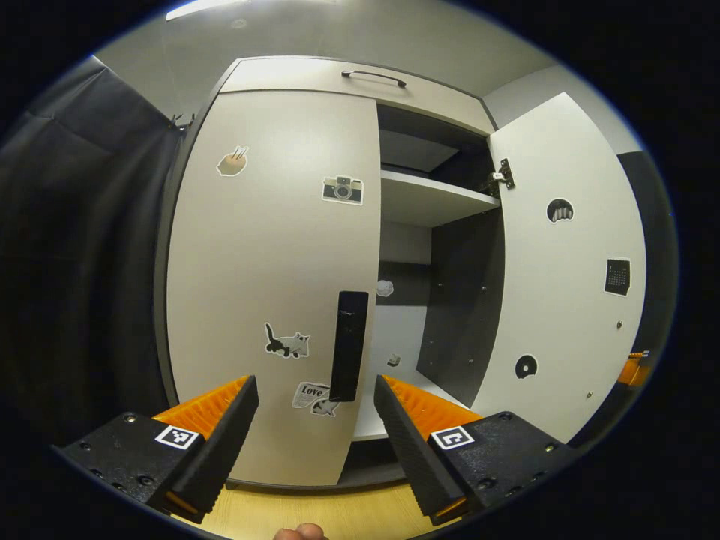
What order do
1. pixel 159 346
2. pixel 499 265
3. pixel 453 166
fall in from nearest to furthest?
1. pixel 159 346
2. pixel 499 265
3. pixel 453 166

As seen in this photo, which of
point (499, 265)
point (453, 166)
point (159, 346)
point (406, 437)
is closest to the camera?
point (406, 437)

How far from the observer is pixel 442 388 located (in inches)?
17.40

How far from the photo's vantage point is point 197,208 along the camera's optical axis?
0.681 feet

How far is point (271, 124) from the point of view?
230 mm

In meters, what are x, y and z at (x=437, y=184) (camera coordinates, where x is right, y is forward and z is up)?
(0.120, 0.327, 0.142)

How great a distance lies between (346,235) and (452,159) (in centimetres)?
39.6

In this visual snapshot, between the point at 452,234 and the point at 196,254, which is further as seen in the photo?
the point at 452,234

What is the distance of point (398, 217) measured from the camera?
51.9 centimetres

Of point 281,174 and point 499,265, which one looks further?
point 499,265

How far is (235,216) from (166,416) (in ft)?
0.719

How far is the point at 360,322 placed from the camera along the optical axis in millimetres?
248

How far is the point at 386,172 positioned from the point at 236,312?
278mm

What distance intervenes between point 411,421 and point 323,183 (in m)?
0.255

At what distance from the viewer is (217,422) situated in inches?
2.87

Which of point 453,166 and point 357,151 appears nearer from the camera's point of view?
point 357,151

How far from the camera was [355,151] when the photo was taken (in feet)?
0.854

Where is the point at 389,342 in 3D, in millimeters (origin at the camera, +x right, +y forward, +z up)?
(78, 565, -200)

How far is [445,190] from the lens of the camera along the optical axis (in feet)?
1.080

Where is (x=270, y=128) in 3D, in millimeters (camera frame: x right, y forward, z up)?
(-99, 230, 198)

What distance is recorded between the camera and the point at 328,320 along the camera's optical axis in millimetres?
253

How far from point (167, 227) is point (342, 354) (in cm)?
24.8

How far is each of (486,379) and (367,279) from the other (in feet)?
0.956
